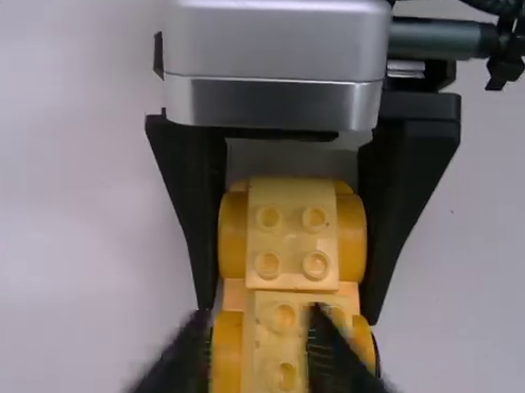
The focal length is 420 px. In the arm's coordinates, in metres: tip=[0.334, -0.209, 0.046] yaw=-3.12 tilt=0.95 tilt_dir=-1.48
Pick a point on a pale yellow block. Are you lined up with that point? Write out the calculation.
Pale yellow block: at (291, 254)
Where the gripper would land, going straight down: (272, 349)
Error right in the picture ≈ 0.008 m
Error up in the picture ≈ 0.030 m
Picture right, in the arm's axes = (cos(yaw), sin(yaw)) = (cos(-3.12), sin(-3.12)) = (-1.000, -0.022)
Picture up, in the arm's axes = (-sin(yaw), cos(yaw)) = (0.022, -1.000)
Move = error right × picture right + error up × picture up = 0.008 × (-1.000, -0.022) + 0.030 × (0.022, -1.000) = (-0.007, -0.030) m
New position = tip + move = (0.334, -0.209) + (-0.007, -0.030) = (0.327, -0.239) m
Distance to move = √((-0.007)² + (-0.030)²) = 0.031 m
Lined up (within 0.02 m)? 0.031 ≥ 0.02, so no
